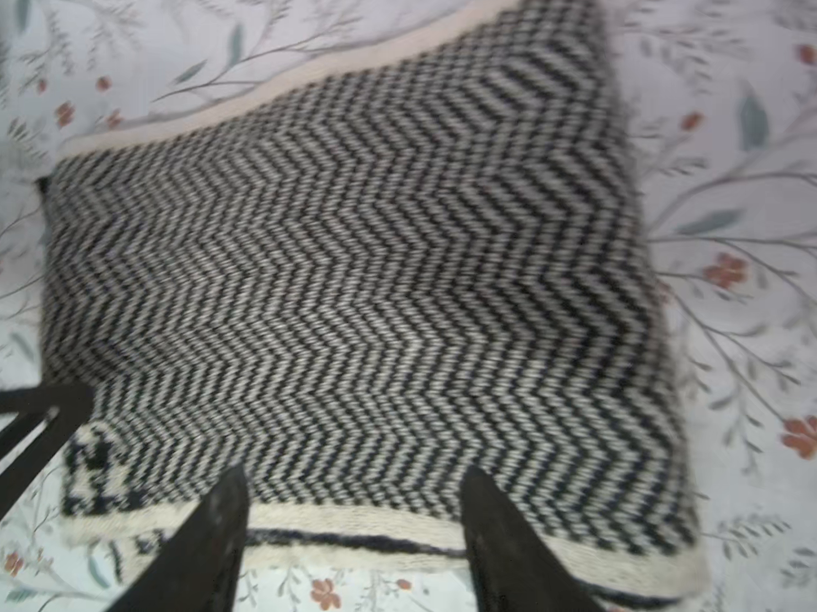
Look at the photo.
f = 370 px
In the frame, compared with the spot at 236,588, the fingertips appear higher.
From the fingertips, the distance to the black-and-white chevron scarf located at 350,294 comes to 10.7 cm.
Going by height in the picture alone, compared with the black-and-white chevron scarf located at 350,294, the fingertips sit lower.
